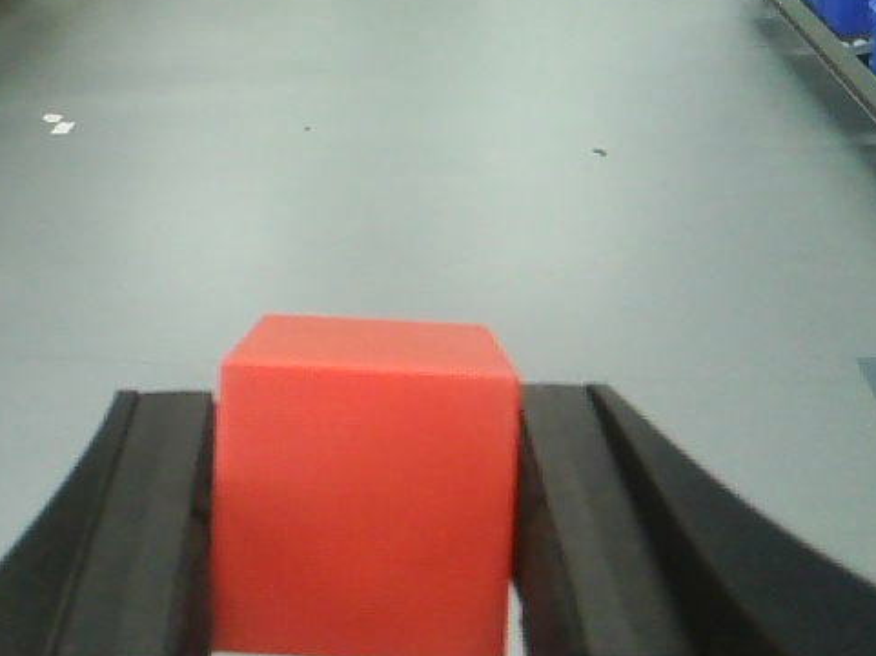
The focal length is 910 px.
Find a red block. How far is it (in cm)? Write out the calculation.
Pixel: (366, 434)
Opposite edges: (215, 481), (512, 497)
Size in pixels = √((512 - 215)² + (497 - 481)²) = 297 px
Real size ≈ 3.3 cm
Distance from the camera = focal length · real size / size in pixels = 910 · 3.3 / 297 = 10.1 cm
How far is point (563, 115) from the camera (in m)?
2.132
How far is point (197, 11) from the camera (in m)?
3.051
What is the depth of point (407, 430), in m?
0.102
